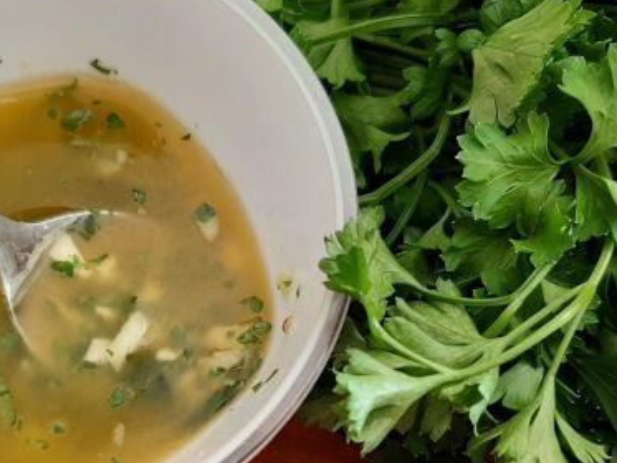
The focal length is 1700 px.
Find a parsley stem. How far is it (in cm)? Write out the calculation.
Position in the image: (554, 323)
Opposite edges: (455, 377), (612, 257)
Apparent size = √((612 − 455)² + (377 − 257)²) = 198 px
True size ≈ 3.4 cm
Distance = focal length × true size ÷ apparent size = 1700 × 3.4 ÷ 198 = 29.2 cm
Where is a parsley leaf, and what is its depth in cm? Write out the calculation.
Position in the image: (516, 186)
Opposite edges: (482, 124), (558, 257)
Apparent size = √((558 − 482)² + (257 − 124)²) = 153 px
True size ≈ 2.6 cm
Distance = focal length × true size ÷ apparent size = 1700 × 2.6 ÷ 153 = 28.9 cm
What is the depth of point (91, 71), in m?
0.361
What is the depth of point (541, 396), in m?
0.289
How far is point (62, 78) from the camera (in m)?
0.363
